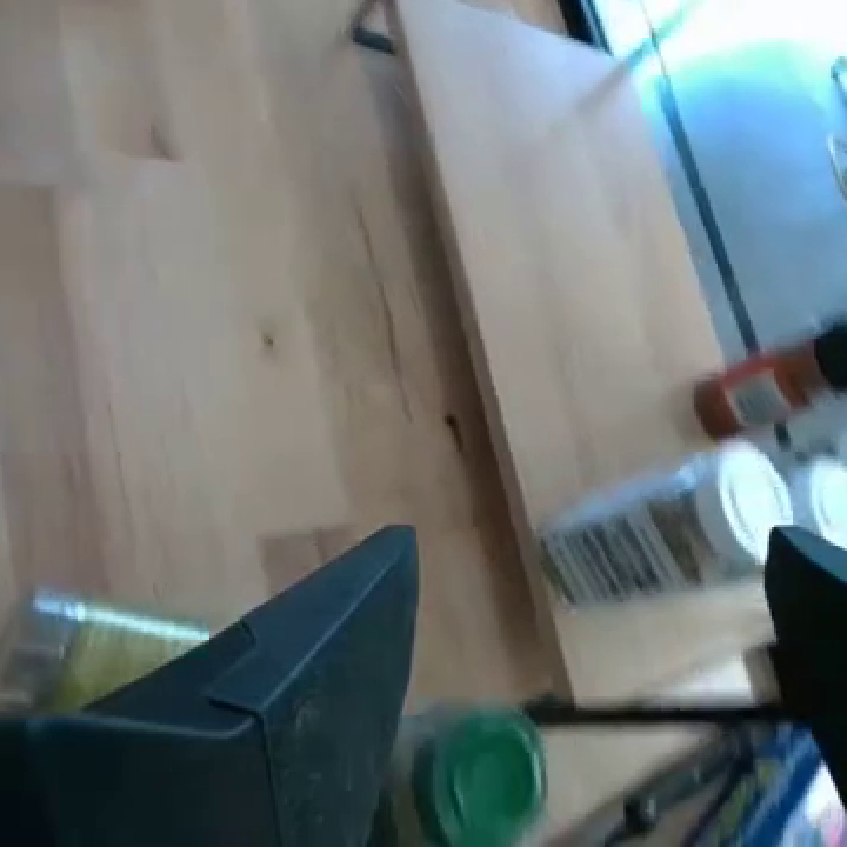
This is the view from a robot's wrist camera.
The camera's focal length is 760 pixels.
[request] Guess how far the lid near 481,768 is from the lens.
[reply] Around 0.233 m.
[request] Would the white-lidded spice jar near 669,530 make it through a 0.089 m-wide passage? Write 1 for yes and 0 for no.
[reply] 1
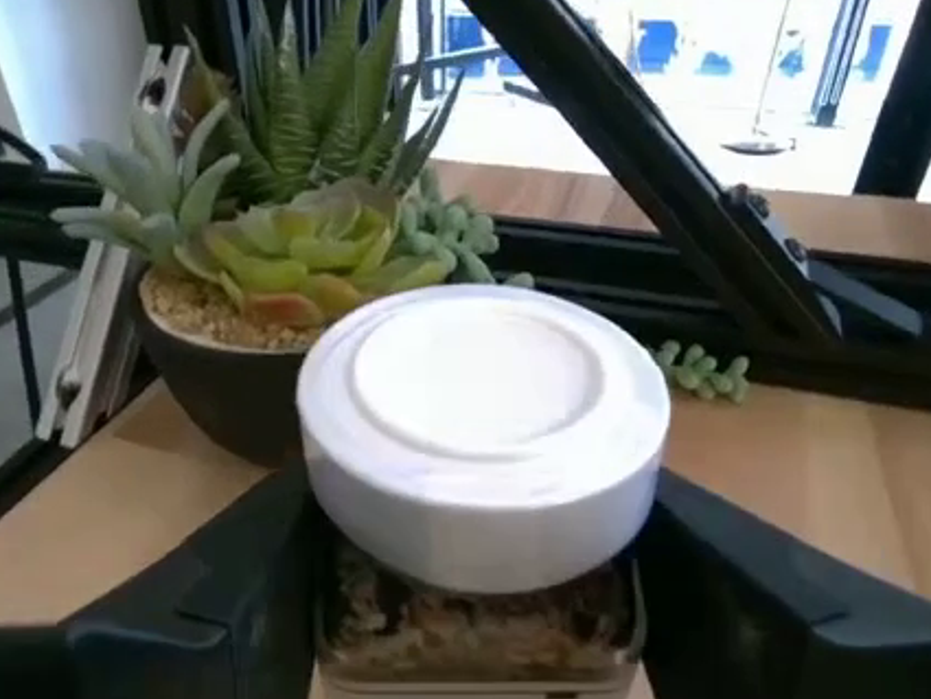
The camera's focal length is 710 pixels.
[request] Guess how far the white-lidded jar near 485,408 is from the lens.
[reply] Around 0.078 m.
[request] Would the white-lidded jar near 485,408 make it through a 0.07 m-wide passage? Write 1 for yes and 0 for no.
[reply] 1
